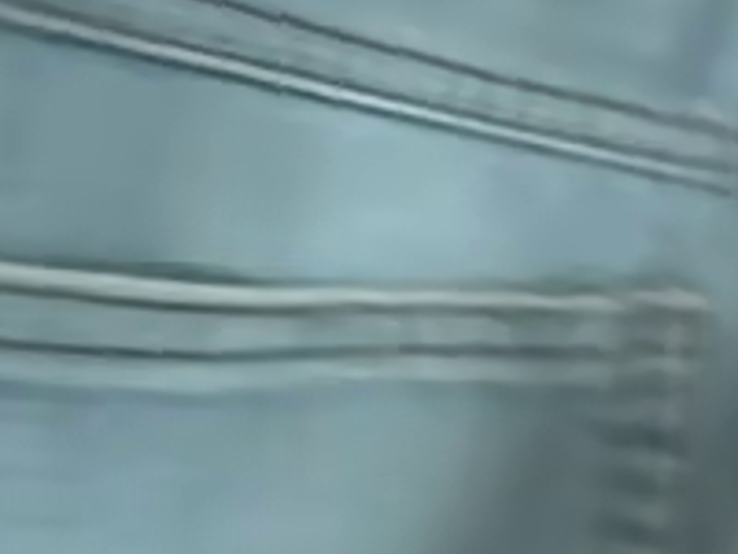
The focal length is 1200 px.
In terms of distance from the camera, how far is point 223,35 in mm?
214

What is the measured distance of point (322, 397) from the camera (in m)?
0.213

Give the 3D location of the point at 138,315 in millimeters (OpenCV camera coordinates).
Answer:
(-35, 7, 209)

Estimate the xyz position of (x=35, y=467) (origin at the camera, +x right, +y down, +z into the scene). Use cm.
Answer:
(-5.0, 3.0, 20.5)

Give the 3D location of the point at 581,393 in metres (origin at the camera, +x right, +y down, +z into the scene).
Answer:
(0.039, 0.022, 0.222)

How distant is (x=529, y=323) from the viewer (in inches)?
8.71

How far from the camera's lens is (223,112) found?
213mm

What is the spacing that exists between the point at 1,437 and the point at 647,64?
129mm

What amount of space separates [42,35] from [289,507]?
8.4 centimetres

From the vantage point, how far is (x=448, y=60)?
22.1 centimetres

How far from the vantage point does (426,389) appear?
217mm

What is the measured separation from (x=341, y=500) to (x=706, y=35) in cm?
11.3

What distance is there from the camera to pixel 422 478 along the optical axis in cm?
21.6

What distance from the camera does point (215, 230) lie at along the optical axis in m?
0.212

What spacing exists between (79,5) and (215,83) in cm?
2.3

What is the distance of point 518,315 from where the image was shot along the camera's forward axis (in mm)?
221
